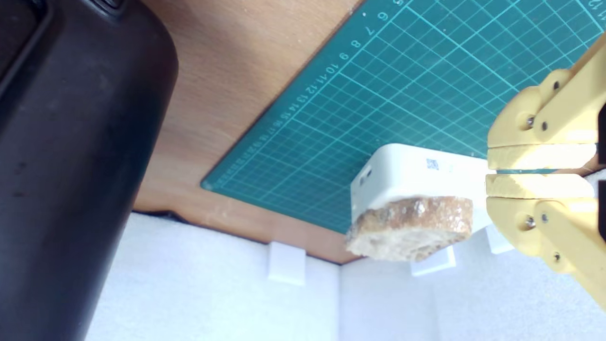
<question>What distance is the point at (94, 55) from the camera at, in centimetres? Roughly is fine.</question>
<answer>16 centimetres.</answer>
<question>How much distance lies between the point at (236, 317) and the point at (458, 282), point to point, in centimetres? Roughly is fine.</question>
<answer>32 centimetres.</answer>
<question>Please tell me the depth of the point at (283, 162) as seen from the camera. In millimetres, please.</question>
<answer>408 millimetres.</answer>
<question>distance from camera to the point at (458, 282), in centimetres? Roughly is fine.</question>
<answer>47 centimetres.</answer>
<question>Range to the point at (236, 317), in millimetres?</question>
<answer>530 millimetres.</answer>
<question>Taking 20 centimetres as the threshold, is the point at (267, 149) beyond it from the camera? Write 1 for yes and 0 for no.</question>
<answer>1</answer>
